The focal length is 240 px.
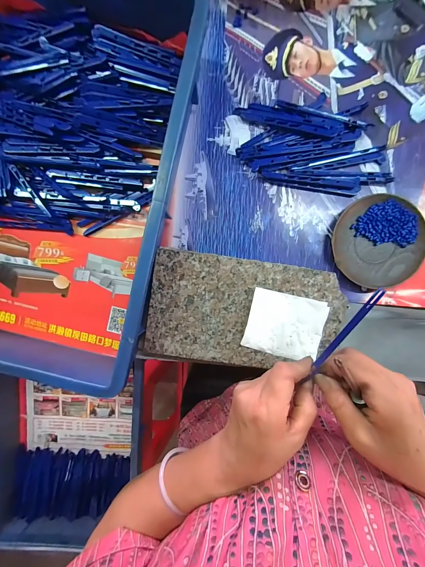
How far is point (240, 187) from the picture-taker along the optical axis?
332mm

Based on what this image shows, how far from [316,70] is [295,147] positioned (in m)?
0.105

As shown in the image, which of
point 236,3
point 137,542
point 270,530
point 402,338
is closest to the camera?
point 270,530

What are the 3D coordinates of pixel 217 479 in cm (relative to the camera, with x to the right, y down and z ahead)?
(0.5, 18.5, 21.7)

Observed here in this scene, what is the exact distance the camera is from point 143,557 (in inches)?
8.72

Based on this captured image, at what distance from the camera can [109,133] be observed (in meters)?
0.313

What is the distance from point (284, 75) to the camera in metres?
0.328

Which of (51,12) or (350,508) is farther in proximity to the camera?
(51,12)

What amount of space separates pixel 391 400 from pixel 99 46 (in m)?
0.470

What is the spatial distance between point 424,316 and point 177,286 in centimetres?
32.5

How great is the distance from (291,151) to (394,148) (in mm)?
137

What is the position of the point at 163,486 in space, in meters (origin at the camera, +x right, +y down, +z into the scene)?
(-0.051, 0.217, 0.249)

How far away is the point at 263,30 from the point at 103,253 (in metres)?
0.349

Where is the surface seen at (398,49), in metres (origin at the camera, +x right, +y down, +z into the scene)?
(0.237, -0.294, 0.318)

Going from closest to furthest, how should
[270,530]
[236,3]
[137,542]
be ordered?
[270,530] → [137,542] → [236,3]

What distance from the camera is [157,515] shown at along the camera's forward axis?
0.240 meters

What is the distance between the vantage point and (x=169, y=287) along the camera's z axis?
1.020 feet

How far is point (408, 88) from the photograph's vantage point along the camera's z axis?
0.317 m

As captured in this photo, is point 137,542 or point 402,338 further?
point 402,338

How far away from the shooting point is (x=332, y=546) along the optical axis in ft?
0.551

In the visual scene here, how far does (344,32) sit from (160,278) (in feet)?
1.267

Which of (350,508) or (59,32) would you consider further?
(59,32)

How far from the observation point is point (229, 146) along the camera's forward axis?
333mm
